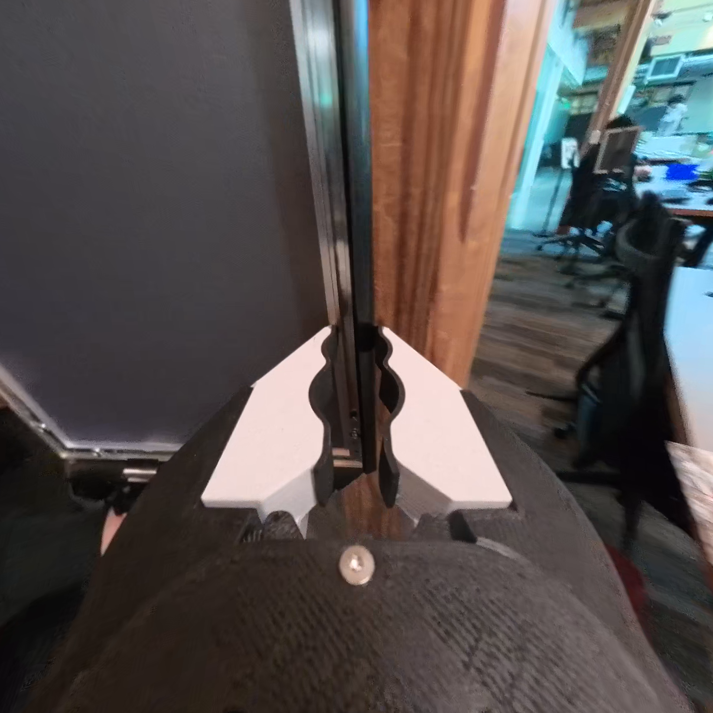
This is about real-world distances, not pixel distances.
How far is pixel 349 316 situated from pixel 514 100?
0.27 metres

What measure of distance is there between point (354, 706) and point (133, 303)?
0.621 feet

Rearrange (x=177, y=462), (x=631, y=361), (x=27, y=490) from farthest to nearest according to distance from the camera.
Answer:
(x=631, y=361) → (x=27, y=490) → (x=177, y=462)

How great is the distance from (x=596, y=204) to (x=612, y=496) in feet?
9.23

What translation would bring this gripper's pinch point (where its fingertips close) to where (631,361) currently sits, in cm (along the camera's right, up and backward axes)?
(74.6, -2.9, -66.0)

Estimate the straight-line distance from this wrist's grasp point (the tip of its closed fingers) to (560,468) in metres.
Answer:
1.48

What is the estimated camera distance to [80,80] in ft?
0.37

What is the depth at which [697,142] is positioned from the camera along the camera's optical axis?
3715 millimetres

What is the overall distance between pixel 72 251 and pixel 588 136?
16.156ft

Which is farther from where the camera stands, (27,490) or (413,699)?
(27,490)

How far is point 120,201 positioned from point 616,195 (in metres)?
3.66

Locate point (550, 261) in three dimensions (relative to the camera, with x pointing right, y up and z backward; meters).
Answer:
(2.131, 1.044, -3.279)

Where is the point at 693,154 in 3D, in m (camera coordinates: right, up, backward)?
(4.080, 2.445, -3.618)

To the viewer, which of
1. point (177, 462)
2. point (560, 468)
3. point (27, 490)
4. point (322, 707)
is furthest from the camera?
point (560, 468)

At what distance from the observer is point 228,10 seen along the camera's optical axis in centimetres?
9.8

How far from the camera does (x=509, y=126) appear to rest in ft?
0.88

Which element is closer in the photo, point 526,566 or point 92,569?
point 526,566

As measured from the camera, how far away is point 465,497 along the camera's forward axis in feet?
0.21

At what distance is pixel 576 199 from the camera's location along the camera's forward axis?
2.99m

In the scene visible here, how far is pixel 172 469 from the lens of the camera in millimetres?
69

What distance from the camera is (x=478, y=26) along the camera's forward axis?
7.59 inches

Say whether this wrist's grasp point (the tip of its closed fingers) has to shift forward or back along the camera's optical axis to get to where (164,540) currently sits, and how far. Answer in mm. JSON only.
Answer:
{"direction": "back", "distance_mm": 96}

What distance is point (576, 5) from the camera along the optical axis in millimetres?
3740

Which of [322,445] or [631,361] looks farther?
[631,361]

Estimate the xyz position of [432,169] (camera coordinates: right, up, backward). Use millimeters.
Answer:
(61, 151, -241)

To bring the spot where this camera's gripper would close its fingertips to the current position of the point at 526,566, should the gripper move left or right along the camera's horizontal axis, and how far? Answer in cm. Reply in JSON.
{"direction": "right", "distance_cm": 2.9}

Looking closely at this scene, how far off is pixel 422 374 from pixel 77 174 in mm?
168
